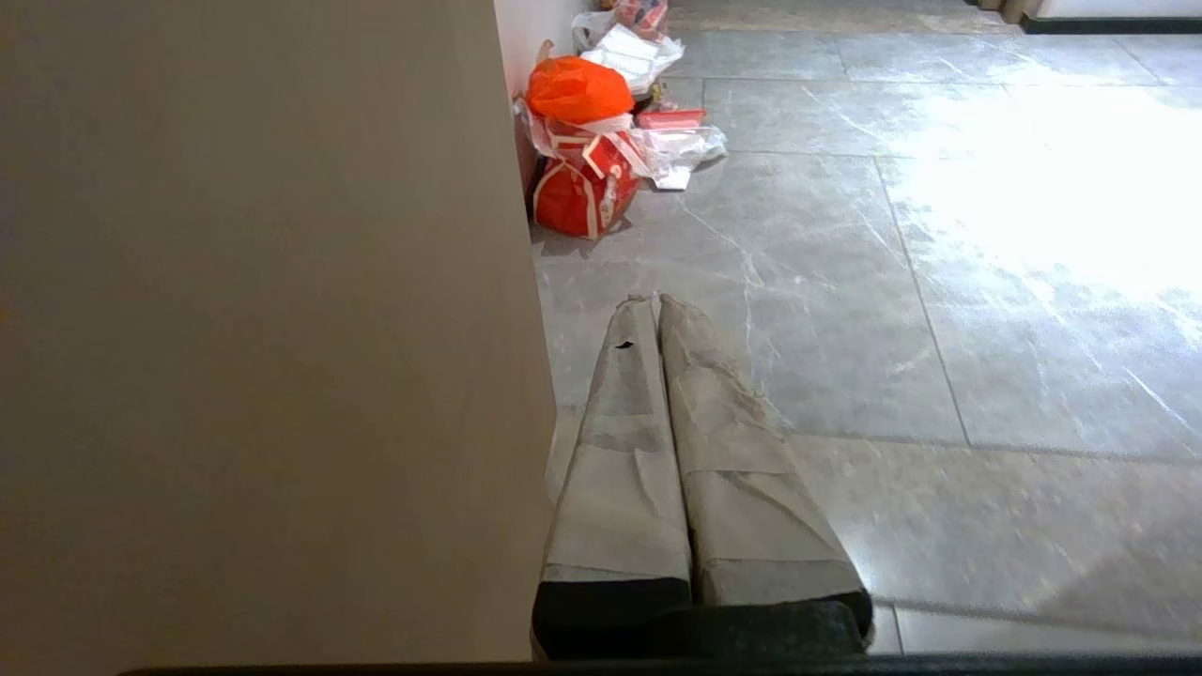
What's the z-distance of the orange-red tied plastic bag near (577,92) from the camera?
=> around 106.6 centimeters
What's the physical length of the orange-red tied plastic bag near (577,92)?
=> around 19.5 centimeters
